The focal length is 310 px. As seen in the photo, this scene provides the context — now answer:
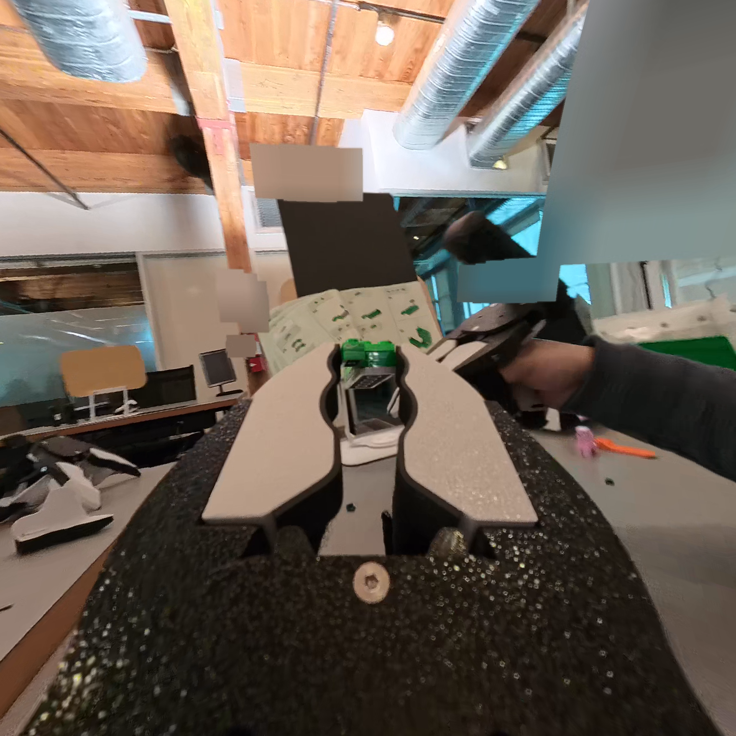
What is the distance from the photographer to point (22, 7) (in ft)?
4.466

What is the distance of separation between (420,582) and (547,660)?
1.8cm

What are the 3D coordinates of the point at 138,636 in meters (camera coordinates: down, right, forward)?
(0.040, -0.034, 0.046)

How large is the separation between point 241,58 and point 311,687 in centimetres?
376.7

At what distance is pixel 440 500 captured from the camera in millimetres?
66

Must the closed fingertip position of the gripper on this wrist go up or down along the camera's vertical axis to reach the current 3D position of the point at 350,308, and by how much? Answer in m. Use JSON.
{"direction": "up", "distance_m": 0.115}

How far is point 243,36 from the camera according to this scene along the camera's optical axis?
2390 mm

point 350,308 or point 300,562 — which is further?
point 350,308

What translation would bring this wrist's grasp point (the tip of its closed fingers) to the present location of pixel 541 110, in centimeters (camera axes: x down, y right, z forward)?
(-222.4, 149.9, 253.1)

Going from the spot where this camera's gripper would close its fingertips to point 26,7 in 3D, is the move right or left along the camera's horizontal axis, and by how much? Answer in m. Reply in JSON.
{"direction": "left", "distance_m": 1.500}

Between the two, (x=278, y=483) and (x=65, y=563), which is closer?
(x=278, y=483)

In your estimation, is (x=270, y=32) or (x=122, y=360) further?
(x=270, y=32)

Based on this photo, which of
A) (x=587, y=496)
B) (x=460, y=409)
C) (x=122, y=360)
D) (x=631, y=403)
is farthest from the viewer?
(x=122, y=360)

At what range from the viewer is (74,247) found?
10.749 ft

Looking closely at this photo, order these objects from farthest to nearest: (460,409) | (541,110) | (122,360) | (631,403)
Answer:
(541,110)
(122,360)
(631,403)
(460,409)

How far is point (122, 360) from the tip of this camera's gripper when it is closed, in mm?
1984

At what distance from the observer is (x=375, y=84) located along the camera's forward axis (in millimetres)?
2931

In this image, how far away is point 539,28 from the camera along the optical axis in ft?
8.925

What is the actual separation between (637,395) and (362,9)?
3367mm

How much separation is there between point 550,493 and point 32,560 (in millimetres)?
492

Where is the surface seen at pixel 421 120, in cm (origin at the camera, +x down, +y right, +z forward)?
(-216.0, 46.6, 269.2)

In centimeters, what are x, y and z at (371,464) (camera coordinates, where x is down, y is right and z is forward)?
(16.9, 0.6, 54.2)

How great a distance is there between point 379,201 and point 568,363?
0.678 m

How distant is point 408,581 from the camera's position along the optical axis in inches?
1.96

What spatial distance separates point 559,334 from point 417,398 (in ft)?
0.886

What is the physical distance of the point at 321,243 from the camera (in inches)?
26.82

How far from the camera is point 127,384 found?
165.5 cm
